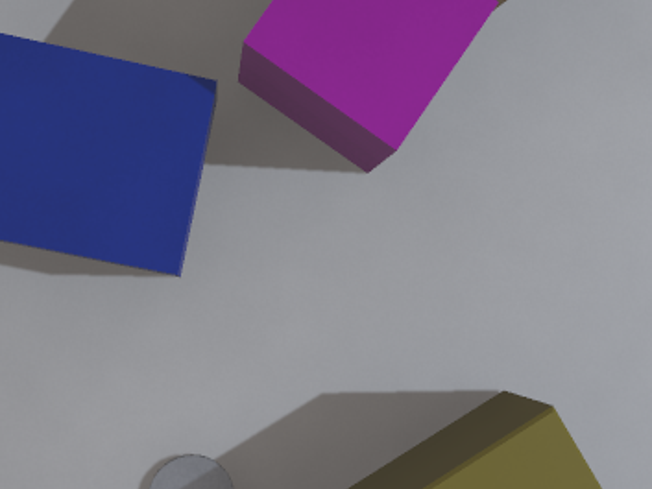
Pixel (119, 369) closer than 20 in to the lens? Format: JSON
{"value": true}
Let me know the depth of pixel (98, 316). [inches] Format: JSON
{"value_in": 8.9}
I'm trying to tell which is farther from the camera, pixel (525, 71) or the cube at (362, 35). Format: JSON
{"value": "pixel (525, 71)"}
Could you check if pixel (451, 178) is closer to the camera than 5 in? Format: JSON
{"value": false}
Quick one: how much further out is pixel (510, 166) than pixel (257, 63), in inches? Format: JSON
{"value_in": 1.3}
